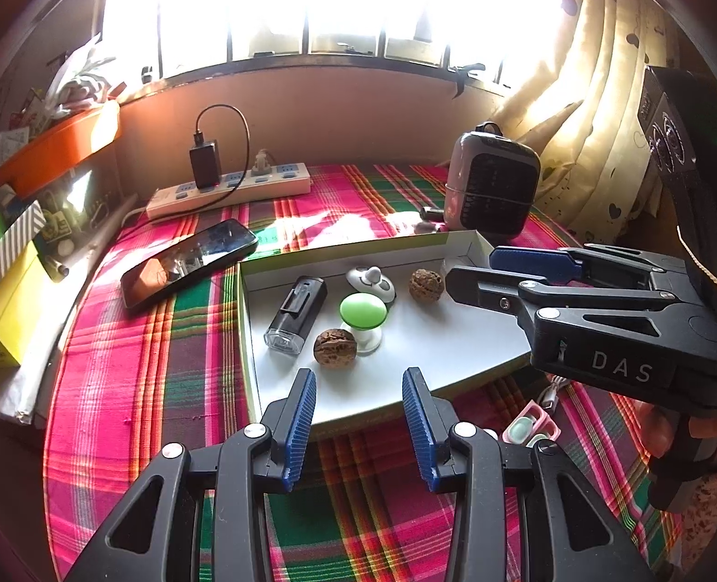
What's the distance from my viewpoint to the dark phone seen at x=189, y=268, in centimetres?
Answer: 24.9 centimetres.
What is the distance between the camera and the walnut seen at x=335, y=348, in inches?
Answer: 7.2 inches.
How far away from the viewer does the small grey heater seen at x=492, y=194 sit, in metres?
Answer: 0.291 metres.
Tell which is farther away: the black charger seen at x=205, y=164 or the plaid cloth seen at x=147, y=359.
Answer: The black charger.
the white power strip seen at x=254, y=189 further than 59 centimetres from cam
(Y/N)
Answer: N.
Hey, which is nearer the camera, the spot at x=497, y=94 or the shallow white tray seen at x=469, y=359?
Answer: The shallow white tray seen at x=469, y=359.
